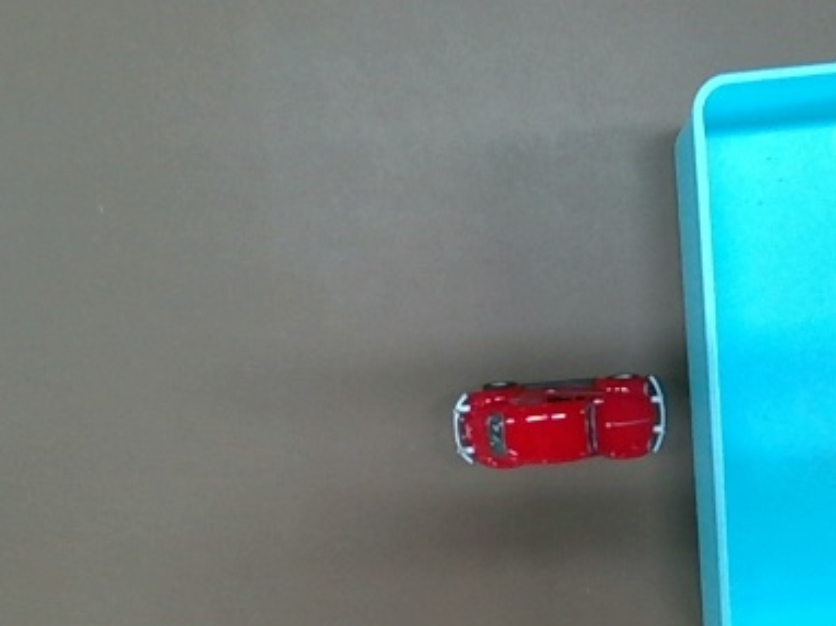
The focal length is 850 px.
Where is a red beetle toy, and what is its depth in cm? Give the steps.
Position in the image: (559, 425)
Edge pixels: (456, 429), (663, 415)
Apparent size = √((663 − 456)² + (429 − 415)²) = 207 px
Physical size ≈ 11.3 cm
Depth = focal length × physical size / apparent size = 850 × 11.3 / 207 = 46.4 cm
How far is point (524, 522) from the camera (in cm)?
49.8
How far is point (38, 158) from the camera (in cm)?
45.5
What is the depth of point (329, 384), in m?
0.481
